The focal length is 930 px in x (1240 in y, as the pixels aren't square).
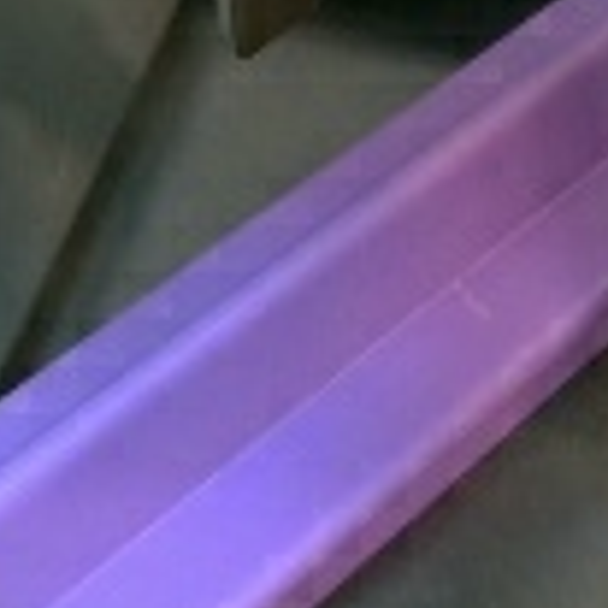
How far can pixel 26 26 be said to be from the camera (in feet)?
0.578

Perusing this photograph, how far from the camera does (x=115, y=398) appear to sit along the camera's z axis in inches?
4.73

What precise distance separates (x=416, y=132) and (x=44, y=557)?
0.227ft

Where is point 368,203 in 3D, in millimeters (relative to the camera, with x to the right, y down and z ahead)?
(9, -10, 129)

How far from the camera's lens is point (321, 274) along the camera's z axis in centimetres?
12.7

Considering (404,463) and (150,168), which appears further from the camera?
(150,168)

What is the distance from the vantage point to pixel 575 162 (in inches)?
5.53

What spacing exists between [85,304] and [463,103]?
7.6cm

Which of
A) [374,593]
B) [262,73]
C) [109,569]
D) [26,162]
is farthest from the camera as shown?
[262,73]

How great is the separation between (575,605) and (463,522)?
0.020m

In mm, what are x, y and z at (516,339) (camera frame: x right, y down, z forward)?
(30, 4, 129)

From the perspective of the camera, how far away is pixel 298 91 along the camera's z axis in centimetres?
19.6

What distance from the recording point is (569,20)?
0.491 feet

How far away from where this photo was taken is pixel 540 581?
0.138 m

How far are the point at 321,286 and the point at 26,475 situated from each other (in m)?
0.042

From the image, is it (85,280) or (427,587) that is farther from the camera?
(85,280)

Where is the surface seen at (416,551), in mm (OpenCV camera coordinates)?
(18, 29, 143)

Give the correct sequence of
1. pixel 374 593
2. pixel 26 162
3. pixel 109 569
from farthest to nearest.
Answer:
pixel 26 162 → pixel 374 593 → pixel 109 569

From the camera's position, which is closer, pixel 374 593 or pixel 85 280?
pixel 374 593

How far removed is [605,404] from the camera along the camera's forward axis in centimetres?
15.2

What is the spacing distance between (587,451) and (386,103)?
72mm

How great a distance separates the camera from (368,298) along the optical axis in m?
0.131

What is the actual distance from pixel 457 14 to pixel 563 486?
90 millimetres
